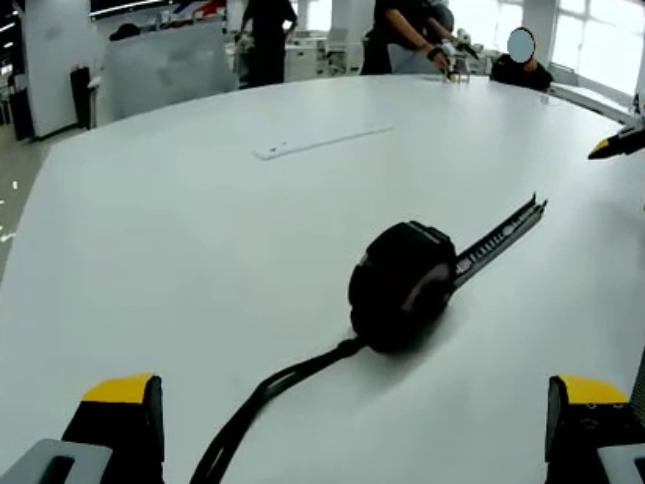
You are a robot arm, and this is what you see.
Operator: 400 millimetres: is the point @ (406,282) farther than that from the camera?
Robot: No
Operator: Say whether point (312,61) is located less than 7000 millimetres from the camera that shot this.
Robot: Yes
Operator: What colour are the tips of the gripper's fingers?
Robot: Yellow
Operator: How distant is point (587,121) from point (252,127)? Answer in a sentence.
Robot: I get 1384 millimetres.
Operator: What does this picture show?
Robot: A black tape measure with a wrist strap lies on a white table between the gripper's fingers, with people in dark clothes in the background.
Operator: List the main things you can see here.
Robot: Tape measure, strap, white table, gripper fingers, people, windows
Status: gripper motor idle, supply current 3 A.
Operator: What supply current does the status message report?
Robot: The supply current is 3 A.
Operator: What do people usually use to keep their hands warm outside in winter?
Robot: Gloves or mittens
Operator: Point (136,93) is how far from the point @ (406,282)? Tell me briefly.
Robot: 1097 millimetres
